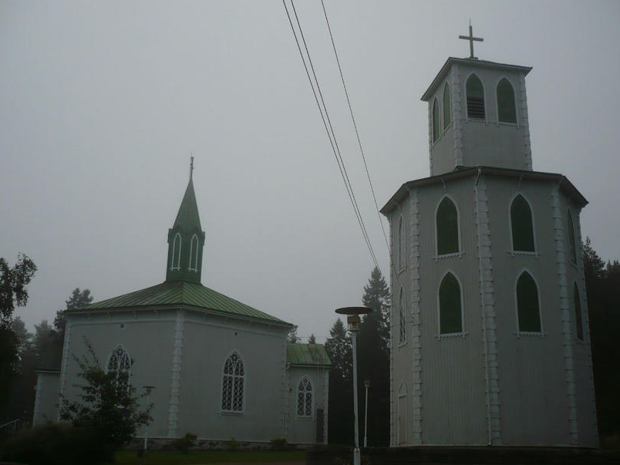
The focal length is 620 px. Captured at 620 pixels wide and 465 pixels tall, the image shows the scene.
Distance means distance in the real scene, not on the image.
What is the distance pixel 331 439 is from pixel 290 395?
17.9 meters

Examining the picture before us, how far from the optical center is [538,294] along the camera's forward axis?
21.1 m

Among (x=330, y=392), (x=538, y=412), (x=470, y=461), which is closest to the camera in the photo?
(x=470, y=461)

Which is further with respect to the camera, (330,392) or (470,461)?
(330,392)

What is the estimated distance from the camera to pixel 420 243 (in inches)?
893

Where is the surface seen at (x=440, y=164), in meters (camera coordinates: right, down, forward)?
(5.26, -2.73, 25.14)

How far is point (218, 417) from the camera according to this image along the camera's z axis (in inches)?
1236

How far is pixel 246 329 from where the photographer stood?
33784 millimetres

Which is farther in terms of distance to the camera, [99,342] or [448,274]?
[99,342]

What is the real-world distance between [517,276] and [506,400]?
418 centimetres

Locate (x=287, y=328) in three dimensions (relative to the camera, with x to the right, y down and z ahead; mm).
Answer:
(-1296, 5492, 35550)

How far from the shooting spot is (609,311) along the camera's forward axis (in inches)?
1436

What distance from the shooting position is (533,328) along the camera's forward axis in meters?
20.8

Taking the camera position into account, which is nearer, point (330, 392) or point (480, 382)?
point (480, 382)

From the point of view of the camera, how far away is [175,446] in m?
28.8

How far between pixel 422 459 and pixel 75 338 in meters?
23.0

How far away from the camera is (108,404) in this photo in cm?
1946

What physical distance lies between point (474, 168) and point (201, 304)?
16.6m

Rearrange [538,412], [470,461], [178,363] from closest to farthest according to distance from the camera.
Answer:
[470,461] < [538,412] < [178,363]

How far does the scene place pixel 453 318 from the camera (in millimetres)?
21254

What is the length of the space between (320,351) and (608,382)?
33.7 metres

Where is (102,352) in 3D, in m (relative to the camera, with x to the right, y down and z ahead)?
(-10.71, 6.20, 32.23)

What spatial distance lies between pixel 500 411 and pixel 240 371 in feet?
54.0
